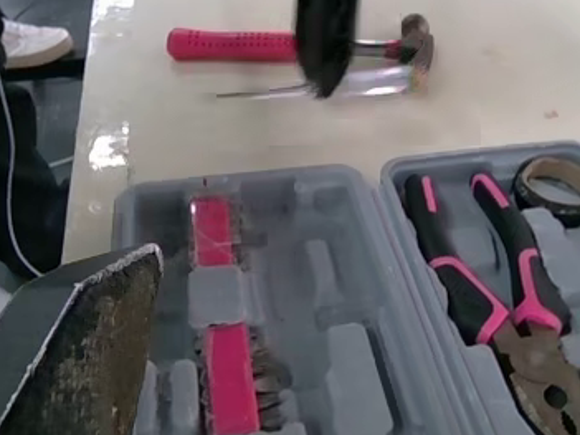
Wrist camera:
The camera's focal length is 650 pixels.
### I need to know if the point at (x=129, y=311) is closer than 20 cm to the camera. Write 1 for yes and 0 for no.
1

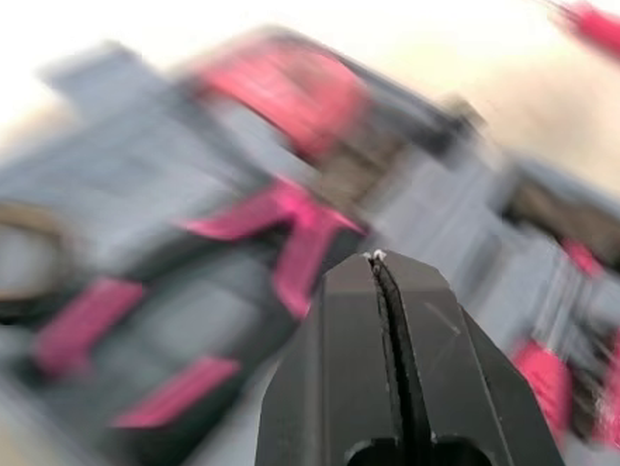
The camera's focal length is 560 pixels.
### I need to know if the point at (x=530, y=180) is closer than 14 cm to the camera. Write 1 for yes and 0 for no.
0

